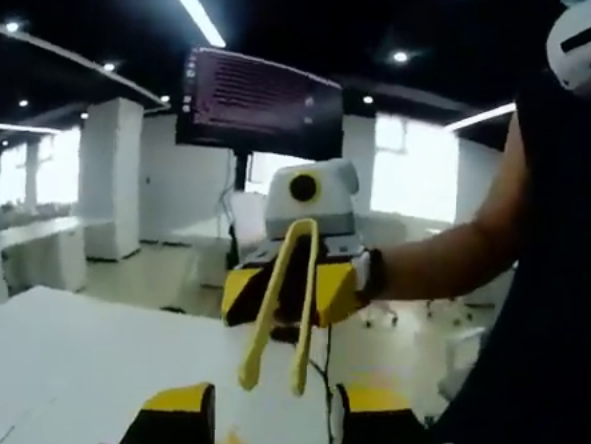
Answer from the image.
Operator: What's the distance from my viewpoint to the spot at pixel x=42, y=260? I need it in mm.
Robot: 2034 mm
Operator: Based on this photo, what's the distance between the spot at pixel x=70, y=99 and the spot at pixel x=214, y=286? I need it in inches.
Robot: 154.2 in
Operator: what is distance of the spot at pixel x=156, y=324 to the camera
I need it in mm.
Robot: 731 mm
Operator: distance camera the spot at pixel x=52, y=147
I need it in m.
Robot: 3.696 m
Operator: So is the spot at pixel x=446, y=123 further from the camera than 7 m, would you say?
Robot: nope
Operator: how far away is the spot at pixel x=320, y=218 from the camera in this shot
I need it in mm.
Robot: 236 mm
